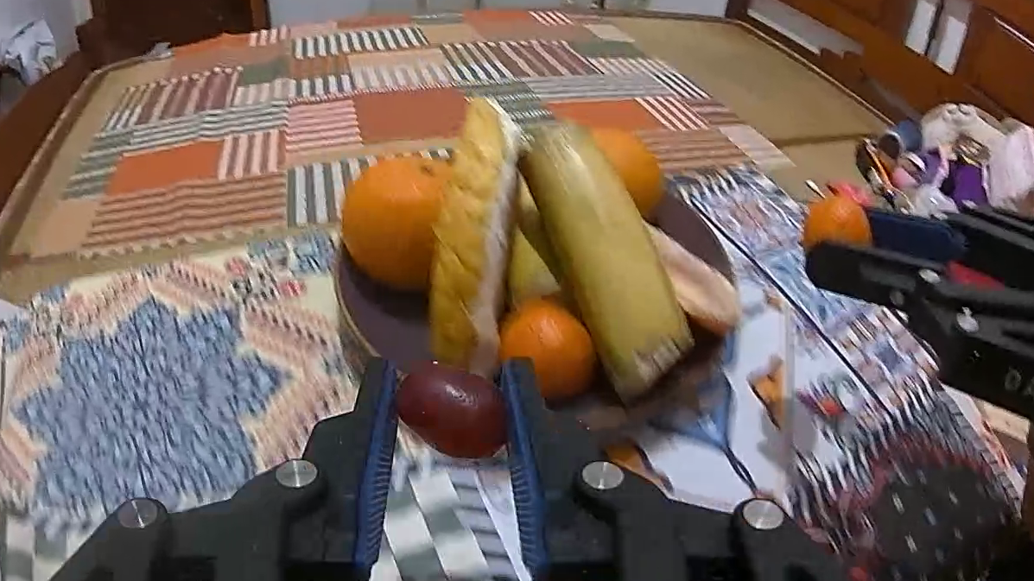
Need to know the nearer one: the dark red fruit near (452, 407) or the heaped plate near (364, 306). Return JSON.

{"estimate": "dark red fruit"}

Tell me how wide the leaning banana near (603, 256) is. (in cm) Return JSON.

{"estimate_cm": 4.1}

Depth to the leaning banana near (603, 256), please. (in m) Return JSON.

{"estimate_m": 0.190}

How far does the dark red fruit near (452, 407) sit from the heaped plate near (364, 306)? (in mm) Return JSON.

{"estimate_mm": 135}

